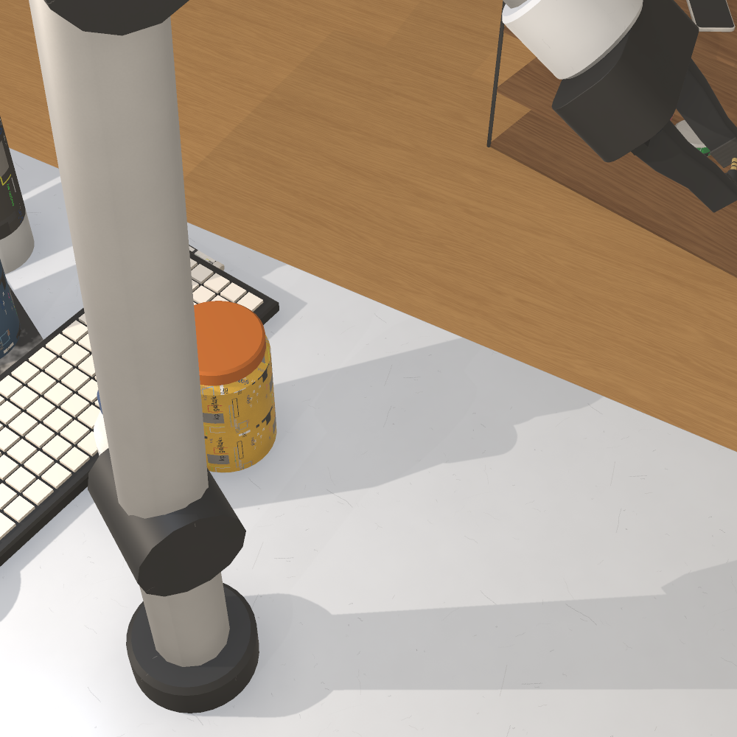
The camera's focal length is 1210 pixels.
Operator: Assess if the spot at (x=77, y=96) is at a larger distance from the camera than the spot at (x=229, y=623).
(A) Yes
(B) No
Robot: (B)
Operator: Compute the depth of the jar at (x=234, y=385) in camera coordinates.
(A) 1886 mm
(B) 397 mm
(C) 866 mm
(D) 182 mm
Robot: (C)
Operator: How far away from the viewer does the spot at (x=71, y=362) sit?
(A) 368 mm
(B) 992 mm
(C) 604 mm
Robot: (B)
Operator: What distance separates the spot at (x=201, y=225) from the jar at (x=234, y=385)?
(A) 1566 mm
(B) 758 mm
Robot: (A)
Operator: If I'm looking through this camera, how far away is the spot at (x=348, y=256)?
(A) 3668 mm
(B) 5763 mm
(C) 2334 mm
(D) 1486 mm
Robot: (C)
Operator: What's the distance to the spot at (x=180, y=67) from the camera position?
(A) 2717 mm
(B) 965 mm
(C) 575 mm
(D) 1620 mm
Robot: (A)
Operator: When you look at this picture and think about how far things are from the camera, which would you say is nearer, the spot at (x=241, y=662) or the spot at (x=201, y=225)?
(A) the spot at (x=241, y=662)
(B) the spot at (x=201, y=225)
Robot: (A)
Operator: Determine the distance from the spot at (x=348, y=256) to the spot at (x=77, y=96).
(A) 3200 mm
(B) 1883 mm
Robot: (B)
